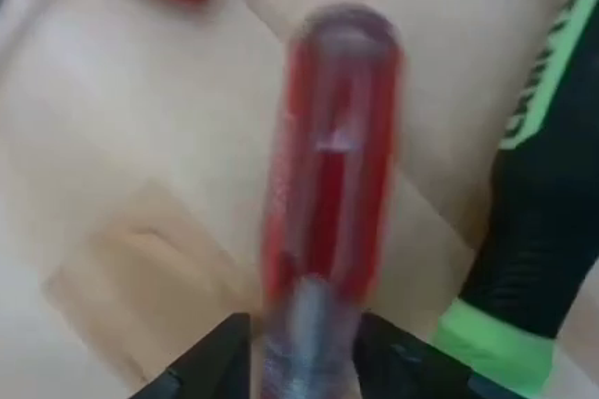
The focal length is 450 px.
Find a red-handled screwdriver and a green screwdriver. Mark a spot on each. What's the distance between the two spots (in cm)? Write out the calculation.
Red-handled screwdriver: pixel (323, 207), depth ≈ 9.4 cm
Green screwdriver: pixel (567, 180), depth ≈ 8.2 cm
Gap across the image ≈ 4.4 cm
Depth gap = 9.4 - 8.2 = 1.2 cm
Straight-line distance = √(gap across the image² + depth gap²) = √(4.4² + 1.2²) = 4.6 cm
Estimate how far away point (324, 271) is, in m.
0.096
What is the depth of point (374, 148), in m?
0.093
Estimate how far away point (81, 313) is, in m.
0.115
